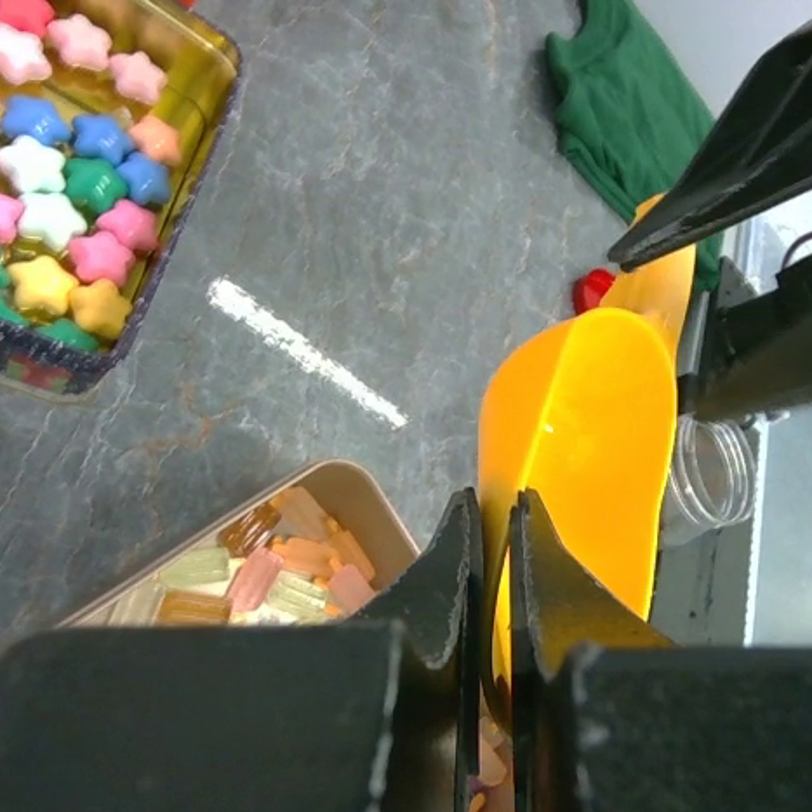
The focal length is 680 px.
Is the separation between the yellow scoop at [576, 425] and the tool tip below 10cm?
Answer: Yes
